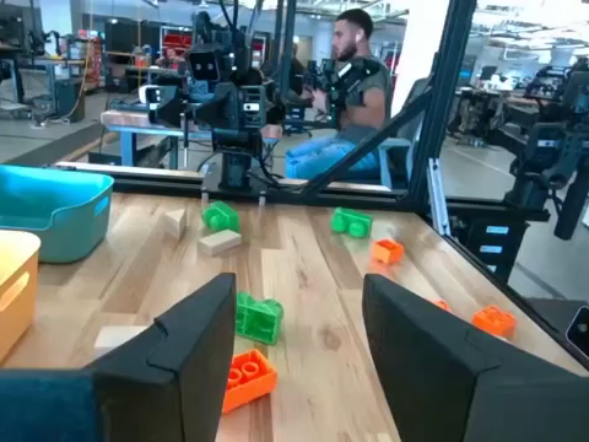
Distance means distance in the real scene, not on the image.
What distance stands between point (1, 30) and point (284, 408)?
16.550 feet

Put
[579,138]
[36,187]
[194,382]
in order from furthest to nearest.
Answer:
[579,138] > [36,187] > [194,382]

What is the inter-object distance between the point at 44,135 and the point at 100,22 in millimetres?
1298

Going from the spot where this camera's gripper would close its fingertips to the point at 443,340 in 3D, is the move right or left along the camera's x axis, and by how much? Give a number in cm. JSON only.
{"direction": "right", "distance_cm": 2.3}

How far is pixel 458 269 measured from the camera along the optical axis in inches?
22.76

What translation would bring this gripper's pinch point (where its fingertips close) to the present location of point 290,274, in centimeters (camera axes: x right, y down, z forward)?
(-1.0, 4.9, 40.3)

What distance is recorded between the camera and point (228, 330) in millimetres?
90

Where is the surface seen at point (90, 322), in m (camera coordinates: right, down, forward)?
(-0.200, 0.099, 0.374)

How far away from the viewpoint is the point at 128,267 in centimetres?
48.1

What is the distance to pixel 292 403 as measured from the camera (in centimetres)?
31.5

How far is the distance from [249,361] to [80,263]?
0.28 m

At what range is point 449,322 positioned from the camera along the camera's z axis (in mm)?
78

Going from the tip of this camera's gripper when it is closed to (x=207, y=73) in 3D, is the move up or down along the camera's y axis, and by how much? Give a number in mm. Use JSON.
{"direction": "up", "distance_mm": 236}

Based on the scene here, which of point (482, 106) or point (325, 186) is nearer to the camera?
point (325, 186)

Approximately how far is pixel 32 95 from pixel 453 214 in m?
4.96

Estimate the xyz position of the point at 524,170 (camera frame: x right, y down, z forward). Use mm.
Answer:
(436, -97, 779)

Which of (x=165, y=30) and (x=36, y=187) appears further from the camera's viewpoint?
(x=165, y=30)

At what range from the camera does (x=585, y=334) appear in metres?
0.41

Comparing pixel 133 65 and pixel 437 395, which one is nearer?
pixel 437 395

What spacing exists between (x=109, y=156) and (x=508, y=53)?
398.8cm

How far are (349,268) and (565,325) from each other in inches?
9.95

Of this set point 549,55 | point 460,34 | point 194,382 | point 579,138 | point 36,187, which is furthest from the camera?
point 549,55

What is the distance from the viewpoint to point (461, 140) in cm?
439.1

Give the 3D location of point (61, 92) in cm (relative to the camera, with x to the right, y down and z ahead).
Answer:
(-251.5, -138.6, 412.8)

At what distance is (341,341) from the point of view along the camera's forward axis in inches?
15.57

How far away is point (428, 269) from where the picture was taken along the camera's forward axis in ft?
1.87

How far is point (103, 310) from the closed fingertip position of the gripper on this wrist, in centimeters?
35.3
